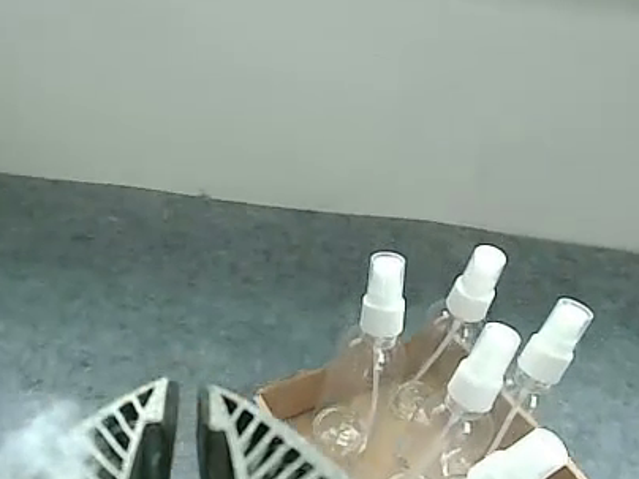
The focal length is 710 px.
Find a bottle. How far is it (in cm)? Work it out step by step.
Position in the image: (364, 373)
Opposite edges: (343, 346), (402, 371)
Size in pixels = √((402 - 343)² + (371 - 346)²) = 64 px
Real size ≈ 3.5 cm
Distance = focal length · real size / size in pixels = 710 · 3.5 / 64 = 38.8 cm
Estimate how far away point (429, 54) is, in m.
0.501
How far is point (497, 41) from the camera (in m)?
0.490
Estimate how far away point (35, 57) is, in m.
0.527
